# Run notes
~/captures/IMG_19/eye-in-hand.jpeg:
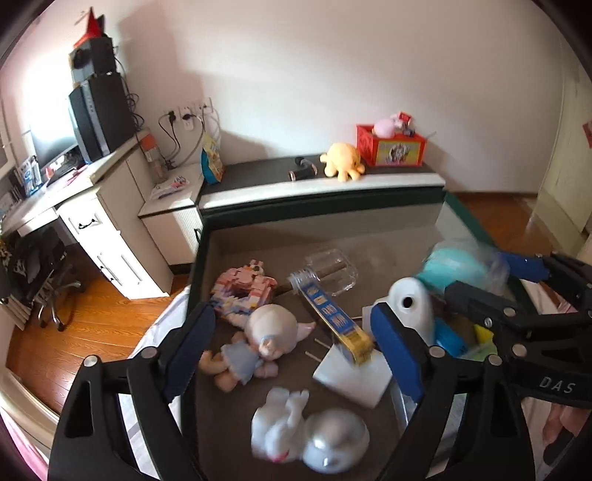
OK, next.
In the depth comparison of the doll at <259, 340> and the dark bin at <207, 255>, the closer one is the doll.
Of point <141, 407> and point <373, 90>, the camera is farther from point <373, 90>.
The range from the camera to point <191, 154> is 1.06 meters.
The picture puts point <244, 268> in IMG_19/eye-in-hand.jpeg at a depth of 0.21 meters.
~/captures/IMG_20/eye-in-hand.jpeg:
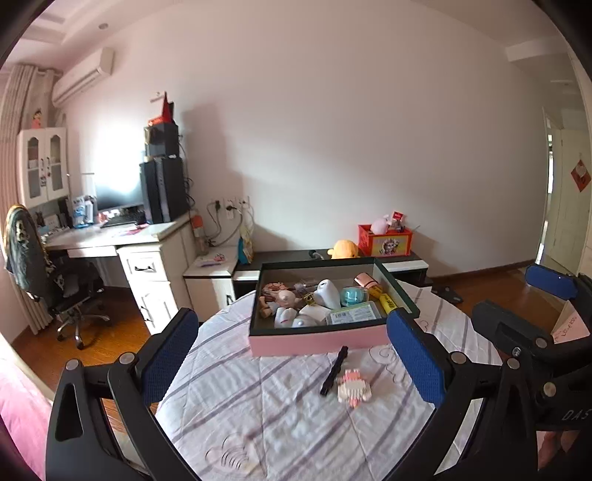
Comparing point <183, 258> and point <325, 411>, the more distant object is point <183, 258>.
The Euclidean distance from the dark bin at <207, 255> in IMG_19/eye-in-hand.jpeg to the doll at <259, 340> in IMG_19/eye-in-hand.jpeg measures 0.09 meters.
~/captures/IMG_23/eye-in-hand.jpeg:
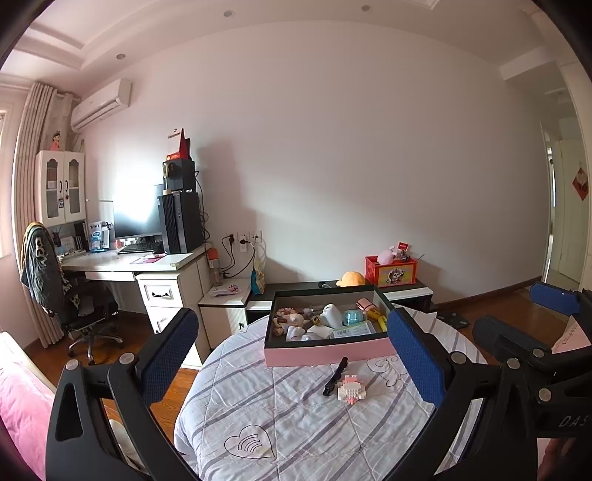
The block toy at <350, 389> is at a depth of 0.29 meters.
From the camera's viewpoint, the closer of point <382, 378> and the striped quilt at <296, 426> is the striped quilt at <296, 426>.
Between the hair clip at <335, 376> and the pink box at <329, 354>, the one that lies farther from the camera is the pink box.
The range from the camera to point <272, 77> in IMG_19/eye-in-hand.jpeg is 0.87 meters.
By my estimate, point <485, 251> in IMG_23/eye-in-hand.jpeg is 1.56 meters from the camera.
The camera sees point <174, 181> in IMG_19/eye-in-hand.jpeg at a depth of 0.95 meters.
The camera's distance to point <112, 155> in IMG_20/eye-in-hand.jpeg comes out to 1.31 meters.
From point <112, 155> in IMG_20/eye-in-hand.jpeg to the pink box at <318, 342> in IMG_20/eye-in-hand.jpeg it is 1.96 meters.
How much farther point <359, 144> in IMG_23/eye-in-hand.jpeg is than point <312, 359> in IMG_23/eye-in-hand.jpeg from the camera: 1.08 meters.
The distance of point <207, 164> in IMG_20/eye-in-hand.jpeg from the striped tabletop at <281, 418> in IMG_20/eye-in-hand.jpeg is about 1.48 meters.
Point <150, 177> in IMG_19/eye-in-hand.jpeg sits 0.96 meters from the camera.
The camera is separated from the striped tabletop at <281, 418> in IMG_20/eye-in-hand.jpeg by 0.22 meters.
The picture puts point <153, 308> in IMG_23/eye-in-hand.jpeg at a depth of 1.13 meters.
